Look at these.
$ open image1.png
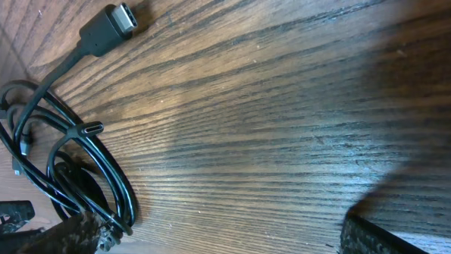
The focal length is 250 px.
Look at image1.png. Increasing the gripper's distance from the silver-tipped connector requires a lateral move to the right.
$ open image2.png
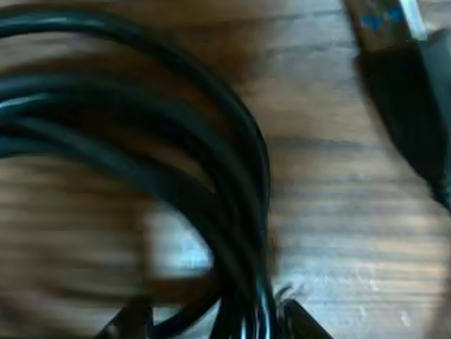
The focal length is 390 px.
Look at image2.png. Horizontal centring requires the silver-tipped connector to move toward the left.
